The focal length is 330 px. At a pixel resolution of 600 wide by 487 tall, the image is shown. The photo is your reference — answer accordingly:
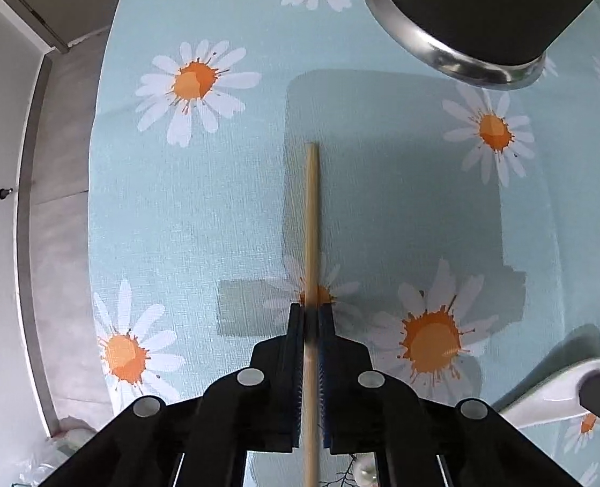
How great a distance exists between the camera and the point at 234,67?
14.0 cm

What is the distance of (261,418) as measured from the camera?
0.072m

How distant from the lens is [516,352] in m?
0.125

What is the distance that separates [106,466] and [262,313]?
0.088 meters

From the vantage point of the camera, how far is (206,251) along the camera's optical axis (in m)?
0.133

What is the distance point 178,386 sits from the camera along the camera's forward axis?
128 mm

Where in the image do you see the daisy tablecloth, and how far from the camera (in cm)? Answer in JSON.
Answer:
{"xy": [203, 223], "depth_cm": 13.4}

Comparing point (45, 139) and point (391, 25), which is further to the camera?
point (45, 139)

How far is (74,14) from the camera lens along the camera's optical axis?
92.8 centimetres

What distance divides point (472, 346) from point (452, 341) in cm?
1.0

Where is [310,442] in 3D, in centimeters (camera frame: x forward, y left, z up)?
(12.3, -0.4, -8.5)

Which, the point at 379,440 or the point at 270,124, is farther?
the point at 270,124

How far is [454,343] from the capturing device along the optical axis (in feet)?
0.416

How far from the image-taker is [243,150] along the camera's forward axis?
0.136 metres

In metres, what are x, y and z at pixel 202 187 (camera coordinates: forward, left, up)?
(0.135, 0.041, 0.024)

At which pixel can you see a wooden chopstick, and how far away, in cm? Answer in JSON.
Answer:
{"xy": [311, 207], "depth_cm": 13.3}

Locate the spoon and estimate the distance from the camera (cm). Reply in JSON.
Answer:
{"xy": [552, 394], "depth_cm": 11.3}

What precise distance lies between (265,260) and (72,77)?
1600mm

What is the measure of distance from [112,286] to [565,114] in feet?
0.840

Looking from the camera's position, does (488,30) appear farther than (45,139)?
No
